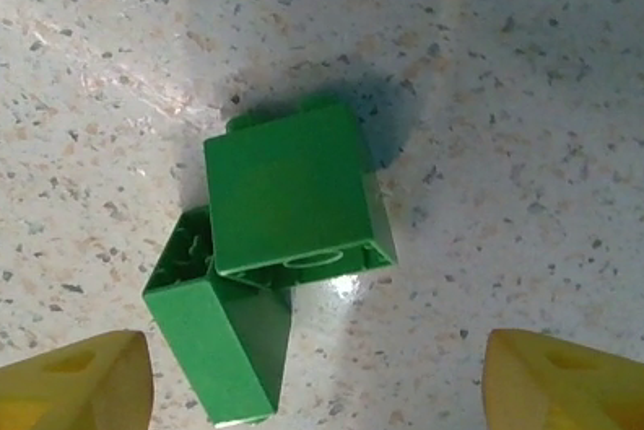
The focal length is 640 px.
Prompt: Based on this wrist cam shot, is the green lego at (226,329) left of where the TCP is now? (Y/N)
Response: Y.

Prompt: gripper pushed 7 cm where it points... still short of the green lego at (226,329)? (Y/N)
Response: N.

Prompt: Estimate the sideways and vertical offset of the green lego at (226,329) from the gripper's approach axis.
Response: Left 1.8 cm; down 2.3 cm.

